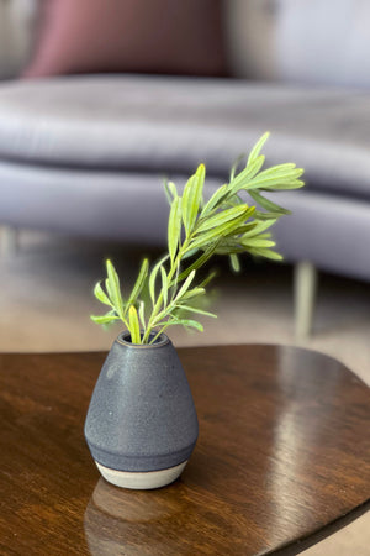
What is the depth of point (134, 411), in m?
1.040
